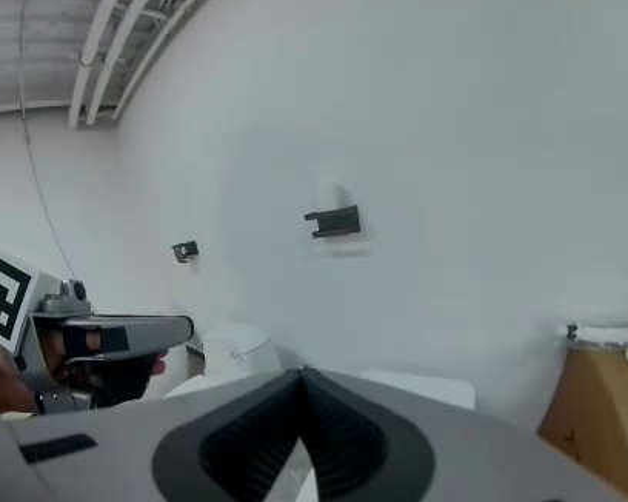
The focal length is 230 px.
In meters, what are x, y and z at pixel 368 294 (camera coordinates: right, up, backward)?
(0.210, -0.167, -0.870)

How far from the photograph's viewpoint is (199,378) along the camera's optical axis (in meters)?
0.996

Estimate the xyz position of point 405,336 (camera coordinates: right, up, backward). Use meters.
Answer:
(0.351, -0.323, -0.826)

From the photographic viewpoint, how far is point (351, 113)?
2.392 feet

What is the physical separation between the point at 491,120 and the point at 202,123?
1.317m

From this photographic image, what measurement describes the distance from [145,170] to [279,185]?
1465 mm

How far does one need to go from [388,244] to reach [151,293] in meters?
2.418

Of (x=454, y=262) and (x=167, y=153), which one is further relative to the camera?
(x=167, y=153)

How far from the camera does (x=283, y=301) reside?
1119 mm

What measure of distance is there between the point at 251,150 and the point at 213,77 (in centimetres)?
52.0

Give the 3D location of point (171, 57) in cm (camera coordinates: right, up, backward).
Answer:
(-94.4, 132.4, -115.8)

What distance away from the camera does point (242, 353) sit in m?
0.921

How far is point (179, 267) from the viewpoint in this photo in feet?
5.349

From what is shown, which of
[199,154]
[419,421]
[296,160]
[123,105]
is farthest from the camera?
[123,105]

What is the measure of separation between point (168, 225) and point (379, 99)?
1.627 metres

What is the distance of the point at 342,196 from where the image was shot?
0.817 metres

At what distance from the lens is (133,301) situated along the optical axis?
76.45 inches

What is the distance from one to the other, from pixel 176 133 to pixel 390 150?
134.6 cm

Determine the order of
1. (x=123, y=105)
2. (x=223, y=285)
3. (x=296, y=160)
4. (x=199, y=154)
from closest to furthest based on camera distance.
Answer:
1. (x=296, y=160)
2. (x=199, y=154)
3. (x=223, y=285)
4. (x=123, y=105)

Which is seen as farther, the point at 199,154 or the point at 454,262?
the point at 199,154

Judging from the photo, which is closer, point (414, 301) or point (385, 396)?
point (385, 396)

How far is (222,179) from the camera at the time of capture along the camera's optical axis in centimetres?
114.2

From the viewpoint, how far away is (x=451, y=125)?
586 mm
